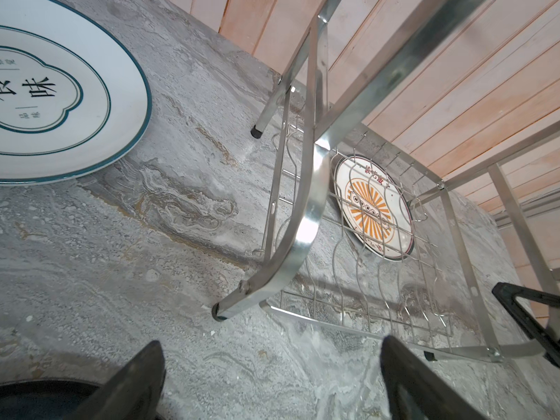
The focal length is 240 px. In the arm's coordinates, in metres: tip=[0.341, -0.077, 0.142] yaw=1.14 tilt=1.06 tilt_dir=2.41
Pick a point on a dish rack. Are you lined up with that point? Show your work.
Dish rack: at (321, 280)
Spot straight below the gripper: (194, 358)
Offset right in the picture ~ 0.143 m
Offset up in the picture ~ 0.075 m
Picture right, in the arm's axes = (cos(yaw), sin(yaw)) = (cos(1.14), sin(1.14)) = (0.418, 0.909)
Picture up, in the arm's axes = (-sin(yaw), cos(yaw)) = (-0.909, 0.418)
Move = offset right * picture right + offset up * picture up = 0.143 * (0.418, 0.909) + 0.075 * (-0.909, 0.418) = (-0.008, 0.161) m
Goal = tip + move = (0.341, -0.077) + (-0.008, 0.161) = (0.333, 0.084) m
Distance to move = sqrt((-0.008)**2 + 0.161**2) = 0.161 m
Lined up (within 0.02 m)? 0.161 >= 0.02, so no
